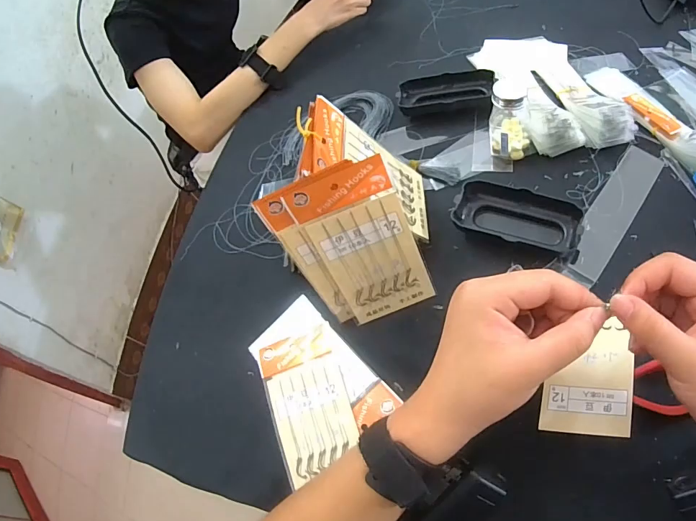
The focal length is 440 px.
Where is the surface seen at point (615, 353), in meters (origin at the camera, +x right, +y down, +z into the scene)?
(0.199, 0.068, 0.284)

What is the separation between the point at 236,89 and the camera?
56.3 cm

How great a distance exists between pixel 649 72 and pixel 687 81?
5.2 centimetres

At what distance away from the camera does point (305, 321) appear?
1.287ft

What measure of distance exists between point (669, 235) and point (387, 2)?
55.5 centimetres

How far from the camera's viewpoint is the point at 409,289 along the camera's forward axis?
1.185 feet

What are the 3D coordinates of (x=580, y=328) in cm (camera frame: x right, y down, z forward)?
(12.6, 3.6, 21.6)

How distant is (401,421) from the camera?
25.0cm

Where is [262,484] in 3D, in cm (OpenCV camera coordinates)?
(-8.2, 18.5, 33.8)

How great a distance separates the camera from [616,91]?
1.328 ft

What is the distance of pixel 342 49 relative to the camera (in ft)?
1.954

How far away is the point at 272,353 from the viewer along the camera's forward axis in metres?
0.385

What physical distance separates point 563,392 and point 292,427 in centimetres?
21.9

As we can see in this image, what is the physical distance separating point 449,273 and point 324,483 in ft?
0.664

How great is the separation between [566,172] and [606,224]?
0.069 metres

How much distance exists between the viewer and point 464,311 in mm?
240

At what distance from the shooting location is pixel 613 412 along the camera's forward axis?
0.862 ft
